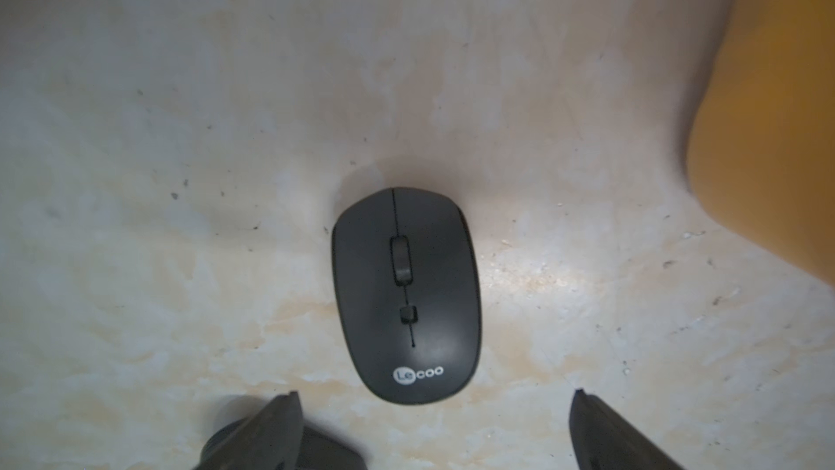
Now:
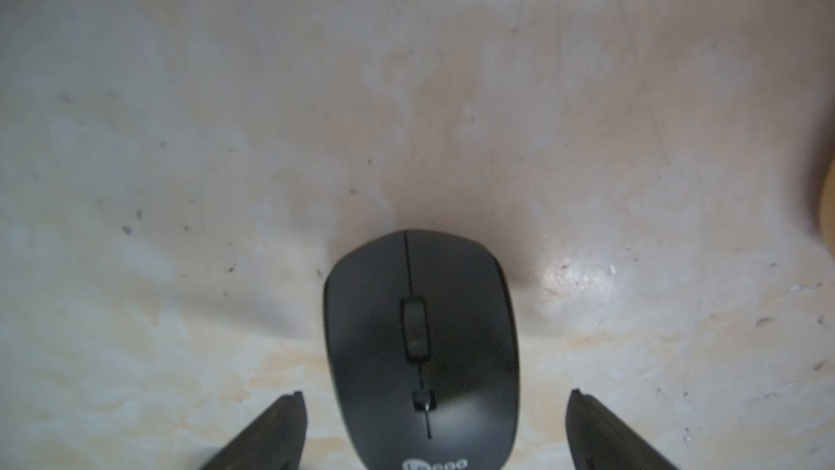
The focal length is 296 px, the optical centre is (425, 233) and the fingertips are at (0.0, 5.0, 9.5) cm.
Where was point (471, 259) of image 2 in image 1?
[442, 207]
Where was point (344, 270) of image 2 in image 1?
[346, 219]
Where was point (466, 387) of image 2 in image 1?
[439, 304]
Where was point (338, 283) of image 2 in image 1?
[342, 229]
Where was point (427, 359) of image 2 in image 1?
[410, 282]
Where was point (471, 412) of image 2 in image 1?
[443, 324]
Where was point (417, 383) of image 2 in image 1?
[403, 301]
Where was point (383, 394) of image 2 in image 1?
[377, 312]
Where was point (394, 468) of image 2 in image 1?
[387, 377]
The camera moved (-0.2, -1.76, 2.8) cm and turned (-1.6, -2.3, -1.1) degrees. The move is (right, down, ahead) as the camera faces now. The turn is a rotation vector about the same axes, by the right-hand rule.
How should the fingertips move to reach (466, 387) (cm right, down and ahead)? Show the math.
In image 1: (439, 304)
Lens distortion: small
With the camera's turn undone = (439, 304) rotated by (1.6, 2.3, 1.1) degrees = (450, 296)
Parallax in y = 296 - 387 = -91 px
Pixels from centre = 296 - 233 = 63 px
Depth = (focal length * move down - pixels from centre * move ahead) / parallax = (296 * (-1.76) - 63 * 2.8) / (-91) = (-520.96 - 176.4) / (-91) = -697.36 / (-91) = 7.7 cm
Right of the camera: about 1.1 cm
Down from the camera: about 3.7 cm
From the fingertips = (right, down, depth) - fingertips = (1.1, 3.7, 7.7) - (0.0, 5.0, 9.5) = (1.1, -1.3, -1.8) cm
If I closed now, would that point be between the fingertips? no
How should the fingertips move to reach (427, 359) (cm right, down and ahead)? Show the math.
In image 1: (410, 282)
Lens distortion: small
With the camera's turn undone = (410, 282) rotated by (1.6, 2.3, 1.1) degrees = (421, 273)
Parallax in y = 273 - 359 = -86 px
Pixels from centre = 273 - 233 = 40 px
Depth = (focal length * move down - pixels from centre * move ahead) / parallax = (296 * (-1.76) - 40 * 2.8) / (-86) = (-520.96 - 112) / (-86) = -632.96 / (-86) = 7.4 cm
Right of the camera: about 0.1 cm
Down from the camera: about 2.9 cm
From the fingertips = (right, down, depth) - fingertips = (0.1, 2.9, 7.4) - (0.0, 5.0, 9.5) = (0.1, -2.1, -2.1) cm
If I closed now, would that point be between the fingertips? no
